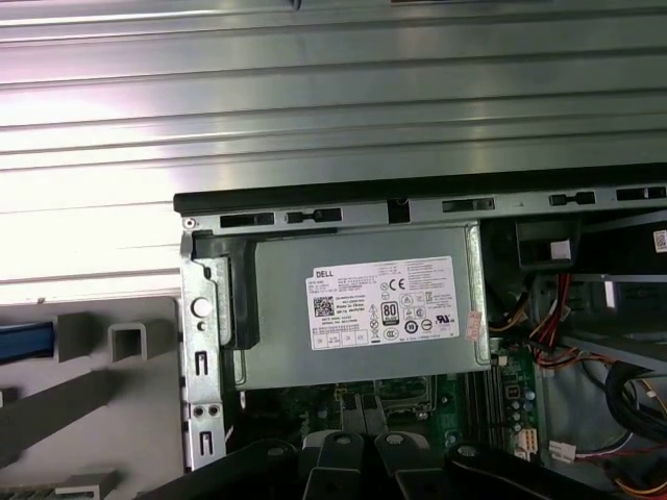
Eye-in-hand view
Prompt: distance from camera to the grey fixture at (95, 407)? Answer in cm. Reply in plain English.
Response: As far as I can tell, the grey fixture at (95, 407) is 34.0 cm from the camera.

Prompt: how far away is the disk at (21, 342) from the camera in this shot
Answer in cm. Reply in plain English.
Response: The disk at (21, 342) sits 29.2 cm from the camera.

Prompt: How distant is the disk at (21, 342) from the grey fixture at (95, 407)? Answer in cm. Reply in plain English.
Response: The 3D distance between the grey fixture at (95, 407) and the disk at (21, 342) comes to 8.5 cm.

Prompt: Is the distance from the camera to the spot at pixel (323, 231) greater than the distance to the spot at pixel (101, 232)?
Response: no

Prompt: What distance is the spot at pixel (571, 207) from the camera at? Answer in cm. Reply in plain English.
Response: The camera sees the spot at pixel (571, 207) at a depth of 21.1 cm.

Prompt: Measure how far the spot at pixel (559, 254) and the spot at pixel (611, 169) are from each other. Answer in cm. Reply in plain English.
Response: The actual distance between the spot at pixel (559, 254) and the spot at pixel (611, 169) is close to 5.1 cm.

Prompt: What's the distance from my viewpoint to the spot at pixel (611, 169)? Answer in cm. Reply in plain English.
Response: Seen from the camera, the spot at pixel (611, 169) lies at a depth of 21.2 cm.

Prompt: What distance is there between the spot at pixel (571, 207) and the spot at pixel (325, 308)? Answer in cm. Reply in plain English.
Response: The Euclidean distance from the spot at pixel (571, 207) to the spot at pixel (325, 308) measures 13.7 cm.

